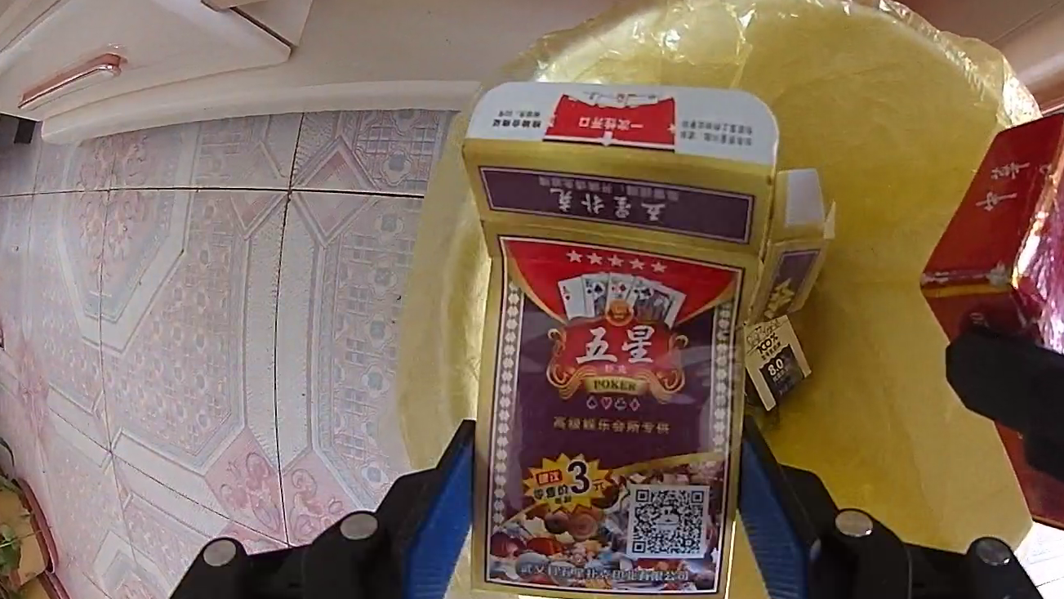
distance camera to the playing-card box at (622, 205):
8.9 centimeters
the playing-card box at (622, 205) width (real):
5.6 centimeters
